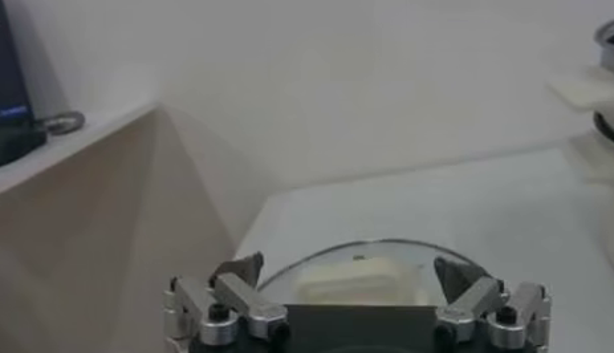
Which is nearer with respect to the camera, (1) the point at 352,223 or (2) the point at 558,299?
(2) the point at 558,299

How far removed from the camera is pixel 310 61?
0.70 meters

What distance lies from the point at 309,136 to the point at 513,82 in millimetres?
338

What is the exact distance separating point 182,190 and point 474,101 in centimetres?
54.6

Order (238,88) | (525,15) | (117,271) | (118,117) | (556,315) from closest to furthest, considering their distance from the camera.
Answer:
(556,315) < (525,15) < (118,117) < (238,88) < (117,271)

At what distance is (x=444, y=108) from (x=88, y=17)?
2.018 feet

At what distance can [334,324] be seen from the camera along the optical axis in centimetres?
16.0

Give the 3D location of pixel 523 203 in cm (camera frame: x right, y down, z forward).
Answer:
(27.9, 3.5, 54.6)

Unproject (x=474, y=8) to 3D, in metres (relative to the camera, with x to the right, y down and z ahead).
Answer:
(0.248, -0.248, 0.619)

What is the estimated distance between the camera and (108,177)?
863mm

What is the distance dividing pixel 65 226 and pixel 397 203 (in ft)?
2.29

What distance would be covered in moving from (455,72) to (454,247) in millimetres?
294

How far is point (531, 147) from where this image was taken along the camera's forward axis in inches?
26.52

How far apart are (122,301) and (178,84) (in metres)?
0.52

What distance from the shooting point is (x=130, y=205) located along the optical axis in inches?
34.56

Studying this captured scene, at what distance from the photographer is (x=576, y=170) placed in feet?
1.11

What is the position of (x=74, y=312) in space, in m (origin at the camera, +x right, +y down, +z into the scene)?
(-0.520, 0.304, 1.022)

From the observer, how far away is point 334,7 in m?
0.66

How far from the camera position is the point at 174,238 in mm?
888

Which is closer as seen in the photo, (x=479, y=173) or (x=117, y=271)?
(x=479, y=173)

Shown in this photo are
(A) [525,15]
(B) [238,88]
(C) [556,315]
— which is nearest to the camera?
(C) [556,315]

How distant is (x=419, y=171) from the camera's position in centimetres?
70.4

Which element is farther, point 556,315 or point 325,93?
point 325,93
